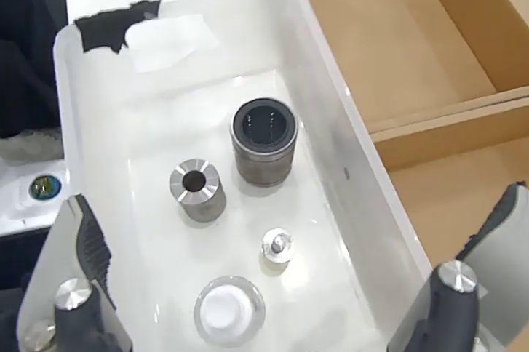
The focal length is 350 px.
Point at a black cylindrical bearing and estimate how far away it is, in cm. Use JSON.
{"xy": [263, 147], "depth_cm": 25.6}
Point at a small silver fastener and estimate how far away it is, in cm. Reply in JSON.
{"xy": [279, 246], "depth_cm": 25.4}
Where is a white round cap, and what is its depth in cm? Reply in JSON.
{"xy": [228, 312], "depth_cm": 16.2}
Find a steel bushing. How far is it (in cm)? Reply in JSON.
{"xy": [198, 189], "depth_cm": 27.5}
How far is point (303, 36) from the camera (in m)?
0.288
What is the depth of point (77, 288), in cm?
8.3
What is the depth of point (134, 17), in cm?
26.5
